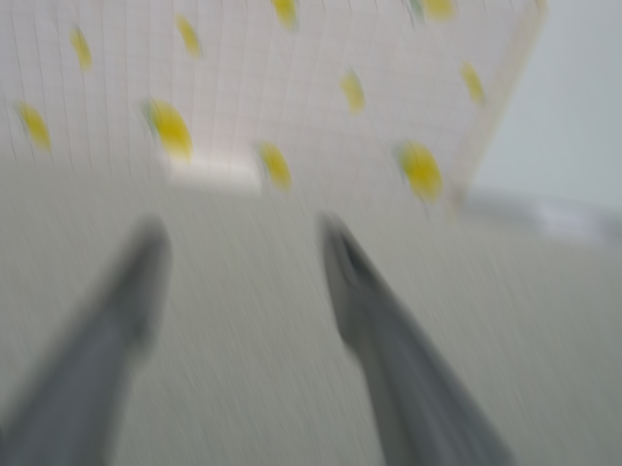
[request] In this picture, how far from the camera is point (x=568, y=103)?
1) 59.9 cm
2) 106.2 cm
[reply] 2
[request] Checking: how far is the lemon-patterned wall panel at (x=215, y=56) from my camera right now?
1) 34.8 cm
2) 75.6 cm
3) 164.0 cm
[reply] 2
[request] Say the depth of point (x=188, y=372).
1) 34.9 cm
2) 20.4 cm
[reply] 2
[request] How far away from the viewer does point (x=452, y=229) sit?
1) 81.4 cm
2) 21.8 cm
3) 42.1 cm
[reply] 3
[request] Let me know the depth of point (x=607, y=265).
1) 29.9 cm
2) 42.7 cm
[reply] 2
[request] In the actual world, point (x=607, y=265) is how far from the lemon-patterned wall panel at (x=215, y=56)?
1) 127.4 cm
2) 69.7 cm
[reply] 2
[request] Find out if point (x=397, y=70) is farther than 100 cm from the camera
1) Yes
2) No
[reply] 2
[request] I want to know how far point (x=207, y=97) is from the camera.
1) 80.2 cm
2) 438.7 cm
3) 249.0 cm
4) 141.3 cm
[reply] 1
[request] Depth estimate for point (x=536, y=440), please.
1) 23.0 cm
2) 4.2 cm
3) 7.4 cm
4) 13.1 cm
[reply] 1
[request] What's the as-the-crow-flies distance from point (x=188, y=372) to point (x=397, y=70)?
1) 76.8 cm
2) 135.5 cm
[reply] 1
